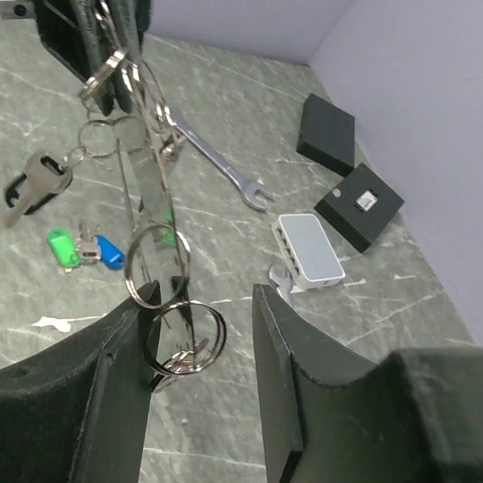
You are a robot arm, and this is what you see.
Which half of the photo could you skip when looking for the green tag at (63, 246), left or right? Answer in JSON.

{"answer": "right"}

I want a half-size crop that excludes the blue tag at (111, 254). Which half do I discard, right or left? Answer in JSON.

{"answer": "left"}

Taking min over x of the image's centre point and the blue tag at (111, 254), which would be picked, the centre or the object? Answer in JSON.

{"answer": "the object"}

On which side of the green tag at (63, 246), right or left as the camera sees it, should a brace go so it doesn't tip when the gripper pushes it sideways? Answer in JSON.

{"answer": "left"}

